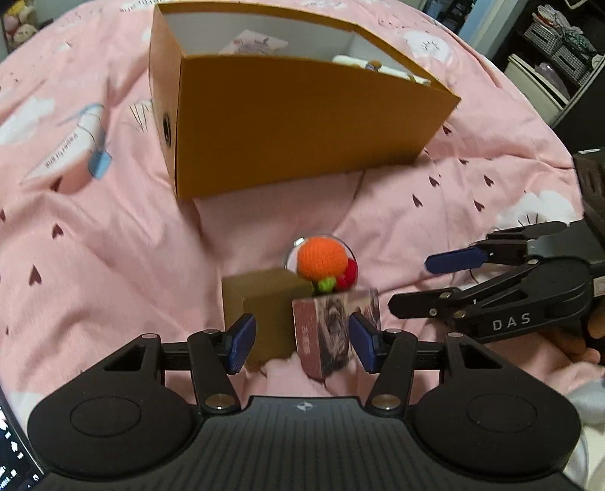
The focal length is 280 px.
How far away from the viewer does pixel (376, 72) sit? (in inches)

7.0

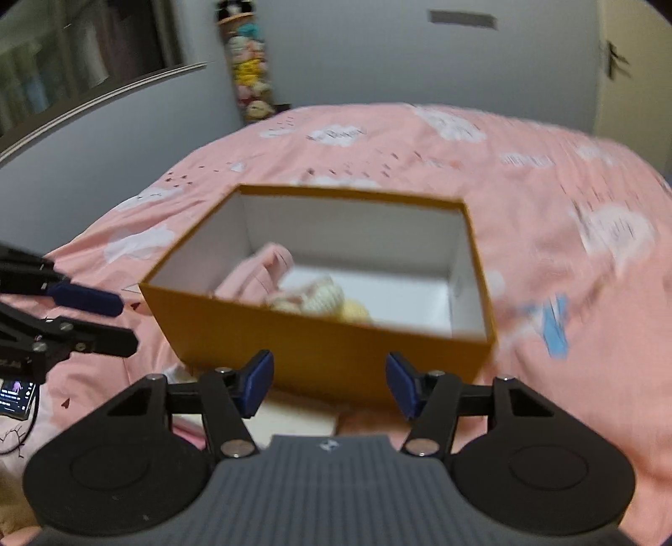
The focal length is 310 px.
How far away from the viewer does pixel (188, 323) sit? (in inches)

10.2

